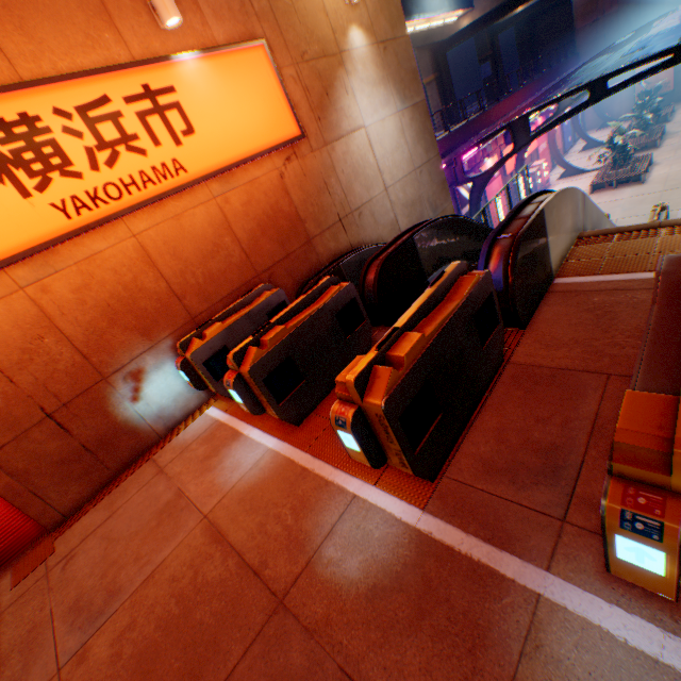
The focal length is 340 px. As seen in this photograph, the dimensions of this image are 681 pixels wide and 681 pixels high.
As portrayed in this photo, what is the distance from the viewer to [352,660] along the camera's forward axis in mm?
2133

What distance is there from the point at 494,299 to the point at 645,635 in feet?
8.60

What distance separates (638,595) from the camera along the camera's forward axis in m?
1.85

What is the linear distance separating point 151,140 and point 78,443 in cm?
445

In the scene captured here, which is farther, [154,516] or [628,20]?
[628,20]

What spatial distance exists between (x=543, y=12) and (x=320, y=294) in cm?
6611

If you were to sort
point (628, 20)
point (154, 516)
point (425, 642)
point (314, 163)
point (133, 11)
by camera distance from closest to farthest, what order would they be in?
point (425, 642) < point (154, 516) < point (133, 11) < point (314, 163) < point (628, 20)

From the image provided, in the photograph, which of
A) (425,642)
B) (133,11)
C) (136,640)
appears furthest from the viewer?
(133,11)

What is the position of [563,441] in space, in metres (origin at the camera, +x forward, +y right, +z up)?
(2.74, 1.79, -0.81)

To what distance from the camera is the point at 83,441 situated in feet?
15.8

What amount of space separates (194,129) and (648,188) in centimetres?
2503

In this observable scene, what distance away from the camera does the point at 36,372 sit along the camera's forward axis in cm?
442

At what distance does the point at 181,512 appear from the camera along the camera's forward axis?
3904 millimetres

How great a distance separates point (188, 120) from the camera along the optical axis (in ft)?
17.4

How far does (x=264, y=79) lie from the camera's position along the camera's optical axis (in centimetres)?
612

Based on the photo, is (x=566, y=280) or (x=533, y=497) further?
(x=566, y=280)

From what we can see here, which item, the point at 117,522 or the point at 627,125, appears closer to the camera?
the point at 117,522

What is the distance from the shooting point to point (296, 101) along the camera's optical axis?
684cm

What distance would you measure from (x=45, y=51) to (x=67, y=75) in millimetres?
394

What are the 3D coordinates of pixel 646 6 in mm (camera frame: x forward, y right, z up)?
(29156, 26195, 28564)

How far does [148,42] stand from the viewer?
504 centimetres

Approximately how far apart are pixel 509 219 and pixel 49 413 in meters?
6.52

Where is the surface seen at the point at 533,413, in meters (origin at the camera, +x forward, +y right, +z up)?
(3.06, 1.74, -0.66)
